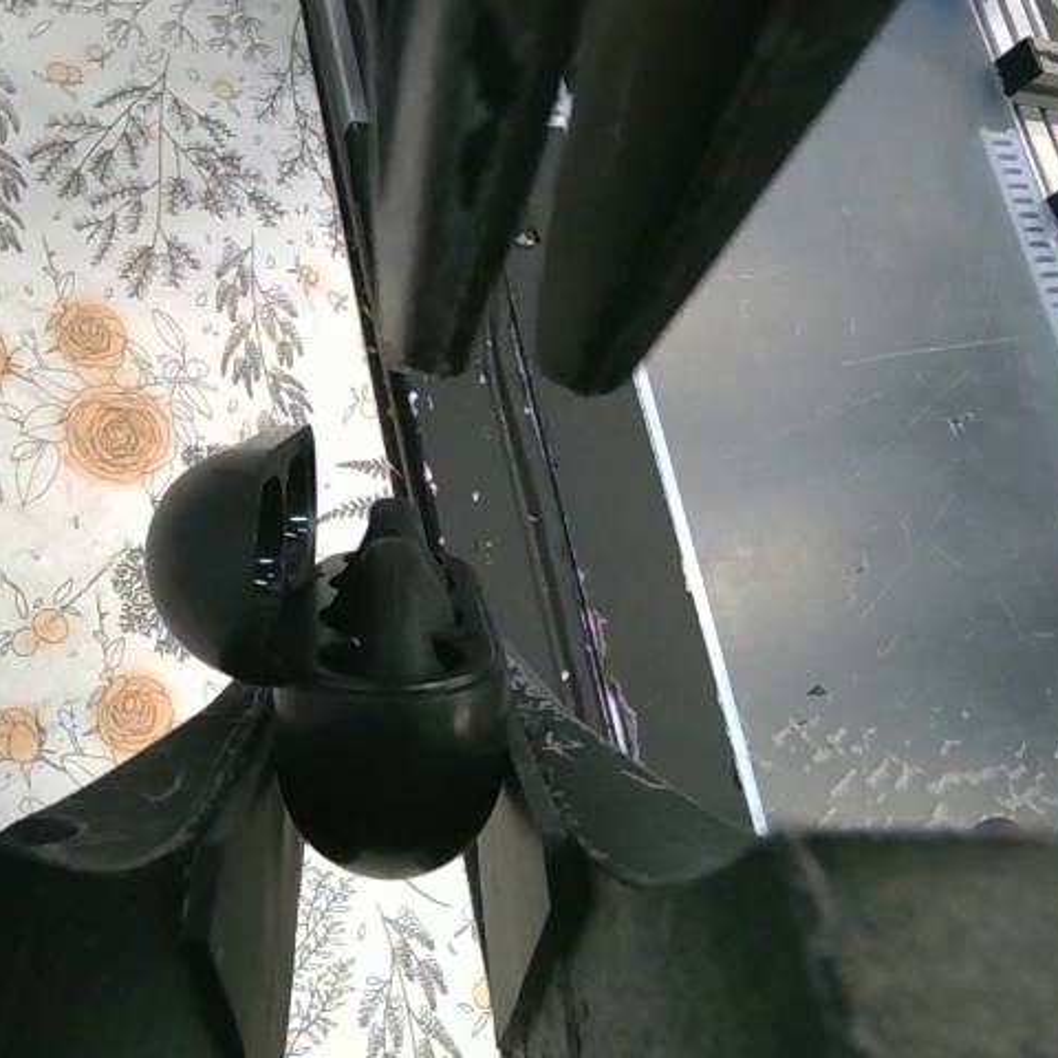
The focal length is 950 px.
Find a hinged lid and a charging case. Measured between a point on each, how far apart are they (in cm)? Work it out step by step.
Hinged lid: pixel (228, 554), depth ≈ 9.4 cm
Charging case: pixel (389, 739), depth ≈ 8.9 cm
Gap in the image plane ≈ 2.3 cm
Depth gap = 9.4 − 8.9 = 0.5 cm
Straight-line distance = √(gap in the image plane² + depth gap²) = √(2.3² + 0.5²) = 2.4 cm
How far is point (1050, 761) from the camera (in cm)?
49.6
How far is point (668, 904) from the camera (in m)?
0.044
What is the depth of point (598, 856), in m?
0.065
